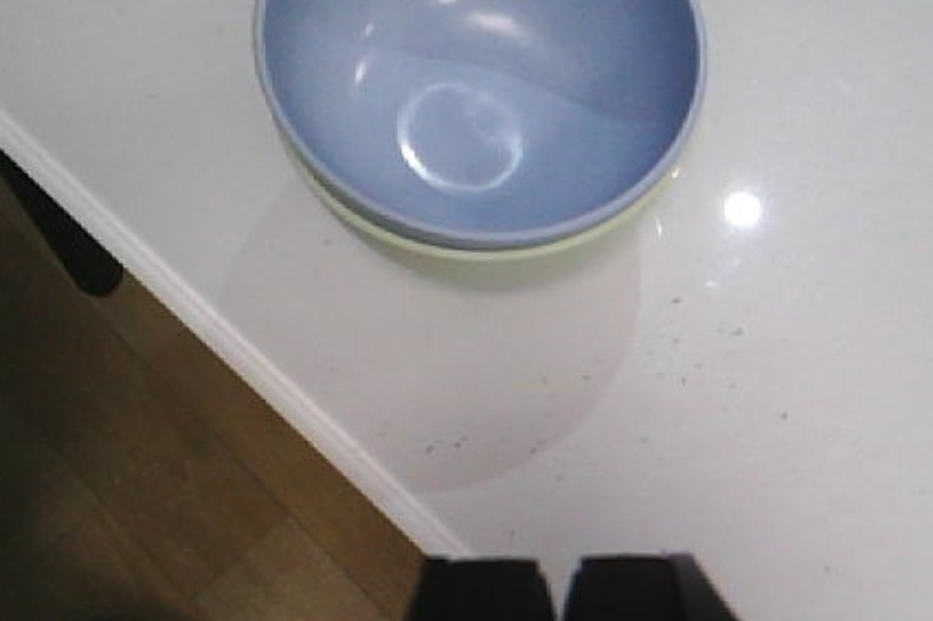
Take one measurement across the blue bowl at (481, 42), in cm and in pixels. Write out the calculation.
Physical size ≈ 13.3 cm
Opposite edges: (257, 53), (701, 53)
Size in the image = 701 - 257 = 444 px
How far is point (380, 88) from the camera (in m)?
0.364
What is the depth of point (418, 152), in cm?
36.8
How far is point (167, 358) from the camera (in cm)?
125.3
